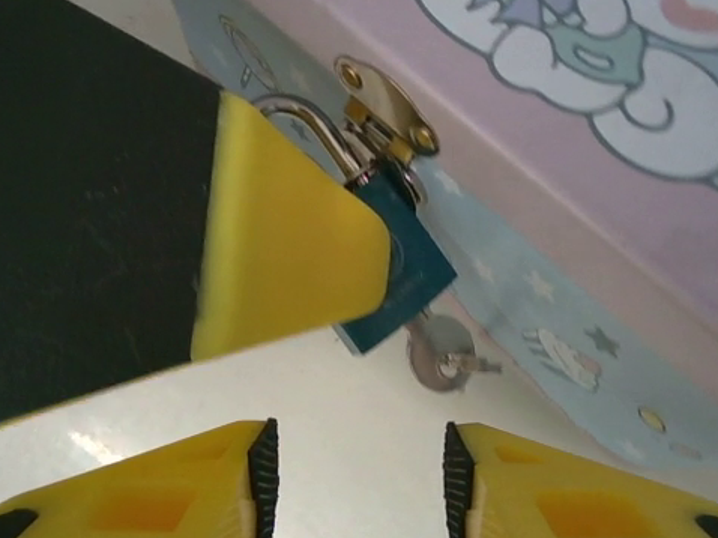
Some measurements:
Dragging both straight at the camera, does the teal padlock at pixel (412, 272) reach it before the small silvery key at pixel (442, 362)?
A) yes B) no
A) yes
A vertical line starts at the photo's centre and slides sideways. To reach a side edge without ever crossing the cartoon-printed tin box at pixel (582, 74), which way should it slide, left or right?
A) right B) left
B) left
